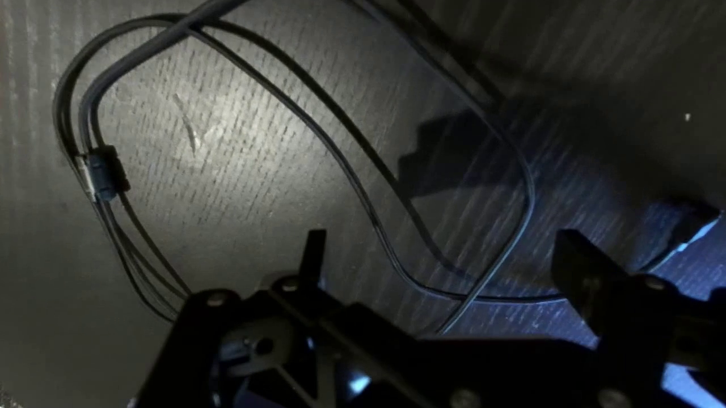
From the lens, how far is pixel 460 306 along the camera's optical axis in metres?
0.21

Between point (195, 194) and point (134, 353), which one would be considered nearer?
point (195, 194)

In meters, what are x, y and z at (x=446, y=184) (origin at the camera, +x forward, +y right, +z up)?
(0.203, 0.039, 0.010)

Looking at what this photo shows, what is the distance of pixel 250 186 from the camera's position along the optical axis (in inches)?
8.55

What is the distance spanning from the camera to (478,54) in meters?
0.18

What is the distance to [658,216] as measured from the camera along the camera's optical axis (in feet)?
0.64

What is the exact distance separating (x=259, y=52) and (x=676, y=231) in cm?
21.1

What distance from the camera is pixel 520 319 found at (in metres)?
0.23

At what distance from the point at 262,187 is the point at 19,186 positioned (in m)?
0.14

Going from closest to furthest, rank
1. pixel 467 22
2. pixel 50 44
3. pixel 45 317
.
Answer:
pixel 467 22, pixel 50 44, pixel 45 317

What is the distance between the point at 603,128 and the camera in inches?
7.22

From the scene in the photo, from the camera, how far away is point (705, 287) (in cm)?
20.5

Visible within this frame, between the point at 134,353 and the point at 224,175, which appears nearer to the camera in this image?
the point at 224,175

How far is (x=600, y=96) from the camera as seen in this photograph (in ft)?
0.58

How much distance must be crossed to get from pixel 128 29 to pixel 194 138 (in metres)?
0.06

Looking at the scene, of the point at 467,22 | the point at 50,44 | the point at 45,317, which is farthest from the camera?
the point at 45,317

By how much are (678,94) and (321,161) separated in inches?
6.21

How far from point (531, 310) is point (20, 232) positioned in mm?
297

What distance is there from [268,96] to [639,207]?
0.596ft

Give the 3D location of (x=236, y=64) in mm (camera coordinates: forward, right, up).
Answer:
(193, -60, 65)

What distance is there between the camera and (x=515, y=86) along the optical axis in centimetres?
18.1

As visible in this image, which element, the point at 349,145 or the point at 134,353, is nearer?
the point at 349,145

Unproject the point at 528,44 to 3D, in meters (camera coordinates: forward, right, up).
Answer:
(0.174, 0.068, 0.068)
